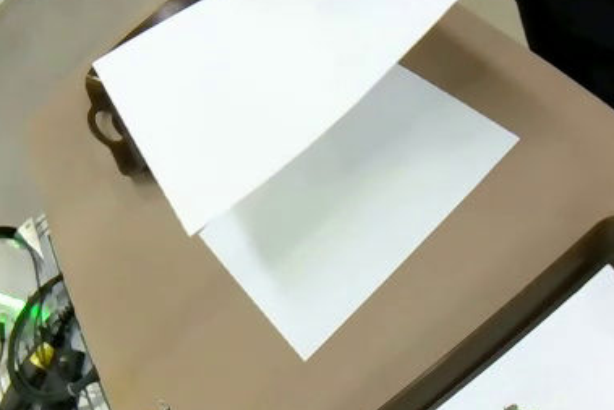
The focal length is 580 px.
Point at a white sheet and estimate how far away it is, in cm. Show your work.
Position in the image: (310, 243)
Endpoints: (252, 298), (452, 97)
Size in pixels = sqrt((452 - 252)^2 + (298 - 97)^2) = 284 px
Physical size ≈ 29.3 cm
Distance from the camera = focal length * physical size / size in pixels = 580 * 29.3 / 284 = 59.8 cm
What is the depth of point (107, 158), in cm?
77.6
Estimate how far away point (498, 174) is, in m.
0.53
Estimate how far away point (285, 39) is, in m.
0.49
